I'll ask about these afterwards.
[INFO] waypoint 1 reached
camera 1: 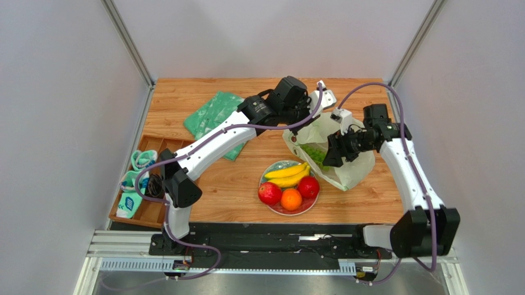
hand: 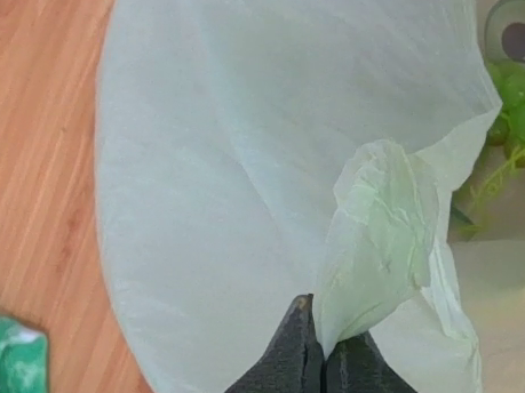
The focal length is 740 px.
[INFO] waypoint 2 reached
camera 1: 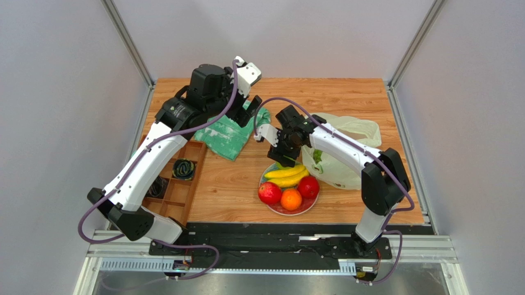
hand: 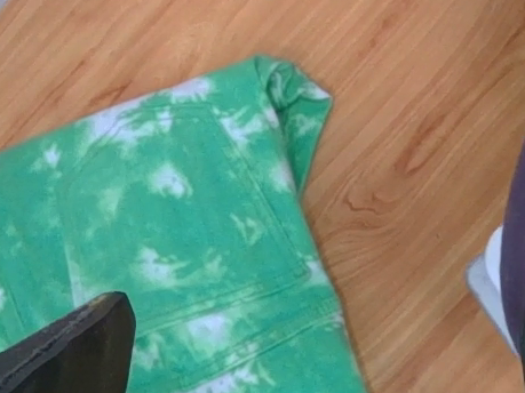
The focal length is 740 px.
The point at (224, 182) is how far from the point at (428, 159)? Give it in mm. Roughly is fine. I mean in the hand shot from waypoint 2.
around 138 mm
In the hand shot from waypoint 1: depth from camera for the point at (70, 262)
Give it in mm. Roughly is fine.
around 454 mm
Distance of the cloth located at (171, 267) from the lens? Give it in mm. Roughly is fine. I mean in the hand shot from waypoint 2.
around 498 mm
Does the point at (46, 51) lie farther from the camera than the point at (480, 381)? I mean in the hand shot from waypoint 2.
yes
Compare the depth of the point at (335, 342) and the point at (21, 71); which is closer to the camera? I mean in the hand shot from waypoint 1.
the point at (335, 342)
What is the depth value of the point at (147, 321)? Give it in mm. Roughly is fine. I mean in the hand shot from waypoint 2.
around 491 mm
